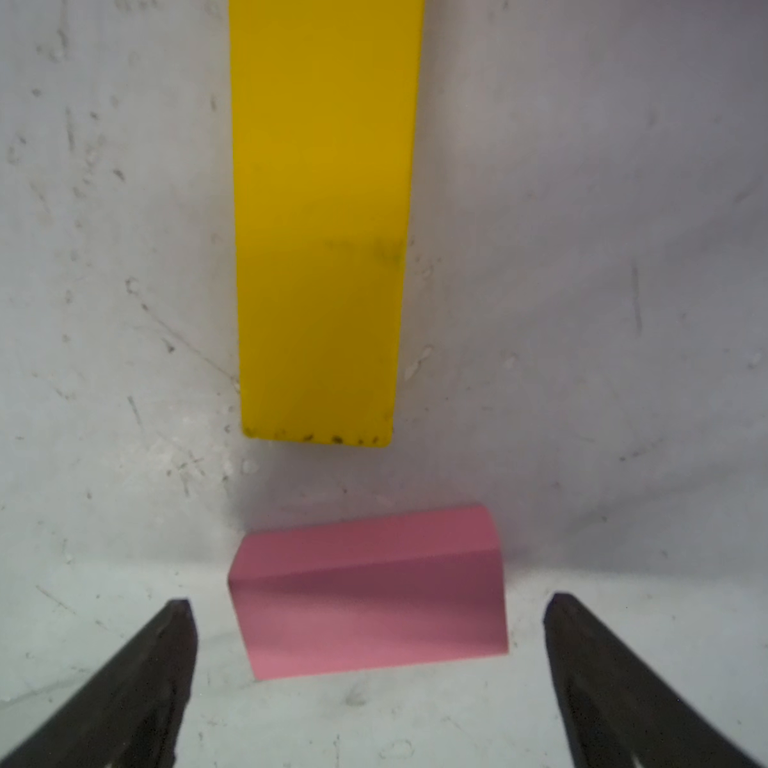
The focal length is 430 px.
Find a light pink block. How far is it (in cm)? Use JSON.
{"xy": [388, 590], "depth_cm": 9.6}
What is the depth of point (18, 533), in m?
0.11
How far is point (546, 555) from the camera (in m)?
0.11
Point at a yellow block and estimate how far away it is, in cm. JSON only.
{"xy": [324, 59], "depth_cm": 6.7}
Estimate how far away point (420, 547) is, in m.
0.10
